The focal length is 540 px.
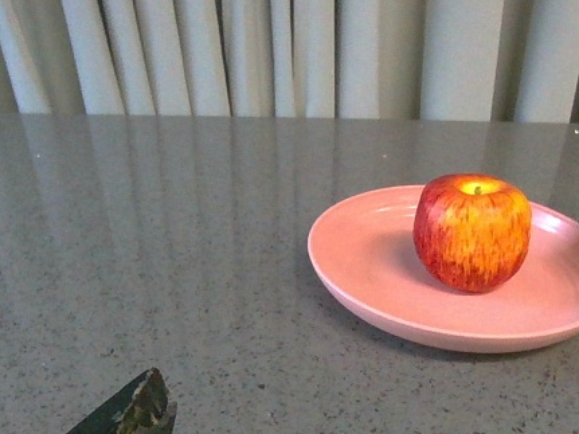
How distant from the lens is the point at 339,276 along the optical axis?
1.092ft

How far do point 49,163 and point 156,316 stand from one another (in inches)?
12.88

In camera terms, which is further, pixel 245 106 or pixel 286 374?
pixel 245 106

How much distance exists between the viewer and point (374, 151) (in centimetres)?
60.9

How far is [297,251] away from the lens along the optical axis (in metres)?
0.391

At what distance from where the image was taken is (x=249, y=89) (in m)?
0.721

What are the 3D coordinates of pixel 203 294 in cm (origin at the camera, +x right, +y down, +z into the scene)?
(-5.4, 5.0, 34.2)

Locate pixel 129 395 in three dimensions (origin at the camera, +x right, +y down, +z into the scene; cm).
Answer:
(-2.6, 2.9, 8.7)

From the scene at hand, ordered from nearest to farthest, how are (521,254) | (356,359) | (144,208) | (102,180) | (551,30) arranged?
1. (356,359)
2. (521,254)
3. (144,208)
4. (102,180)
5. (551,30)

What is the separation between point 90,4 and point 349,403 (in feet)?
2.045

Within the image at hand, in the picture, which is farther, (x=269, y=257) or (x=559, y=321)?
(x=269, y=257)

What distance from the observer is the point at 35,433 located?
24.2 cm

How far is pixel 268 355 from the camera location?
0.935ft

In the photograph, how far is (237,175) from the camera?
541 millimetres

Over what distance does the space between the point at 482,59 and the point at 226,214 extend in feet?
1.409

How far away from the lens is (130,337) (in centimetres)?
30.4

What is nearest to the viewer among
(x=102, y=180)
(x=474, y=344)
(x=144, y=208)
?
(x=474, y=344)

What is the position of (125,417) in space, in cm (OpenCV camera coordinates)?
(-2.5, 3.1, 8.2)

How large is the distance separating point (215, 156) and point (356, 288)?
1.000ft

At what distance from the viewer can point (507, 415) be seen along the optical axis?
238 millimetres

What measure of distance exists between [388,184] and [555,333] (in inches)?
11.08

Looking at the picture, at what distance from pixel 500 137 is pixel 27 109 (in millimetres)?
624

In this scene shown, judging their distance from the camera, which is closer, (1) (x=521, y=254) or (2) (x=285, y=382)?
(2) (x=285, y=382)
